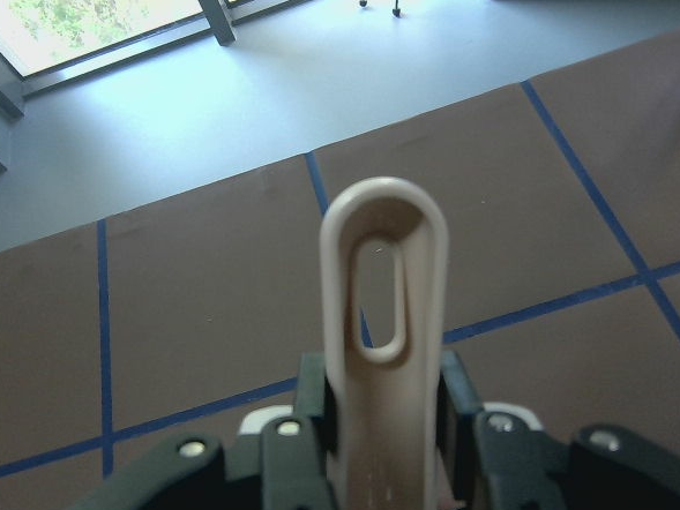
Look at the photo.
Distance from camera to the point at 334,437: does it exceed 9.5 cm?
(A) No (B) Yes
B
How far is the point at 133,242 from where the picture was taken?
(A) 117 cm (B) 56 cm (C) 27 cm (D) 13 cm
B
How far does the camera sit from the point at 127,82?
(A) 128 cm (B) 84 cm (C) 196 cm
C
